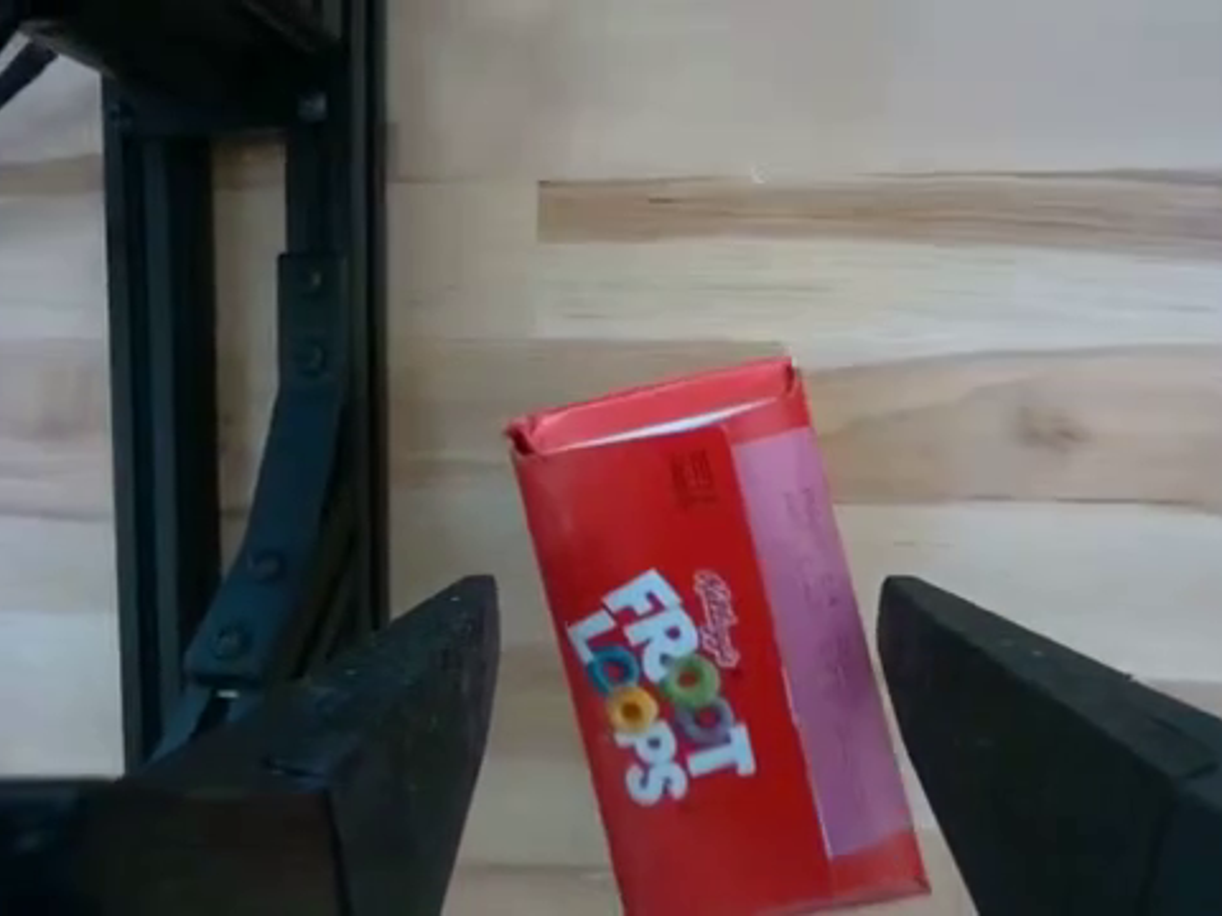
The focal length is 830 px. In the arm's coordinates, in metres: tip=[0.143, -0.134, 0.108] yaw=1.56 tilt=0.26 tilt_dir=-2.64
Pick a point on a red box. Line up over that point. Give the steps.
Red box: at (747, 779)
Going straight down, the gripper lands at: (691, 609)
Gap right in the image ~ 0.007 m
Gap up in the image ~ -0.022 m
Image right, in the arm's axes = (cos(yaw), sin(yaw)) = (cos(1.56), sin(1.56)) = (0.011, 1.000)
Image up, in the arm's axes = (-sin(yaw), cos(yaw)) = (-1.000, 0.011)
Move = gap right * image right + gap up * image up = 0.007 * (0.011, 1.000) + (-0.022) * (-1.000, 0.011) = (0.022, 0.007) m
New position = tip + move = (0.143, -0.134) + (0.022, 0.007) = (0.165, -0.127) m
Length of the move = sqrt(0.022**2 + 0.007**2) = 0.023 m
Lined up to begin with (within 0.02 m)? 0.023 >= 0.02, so no
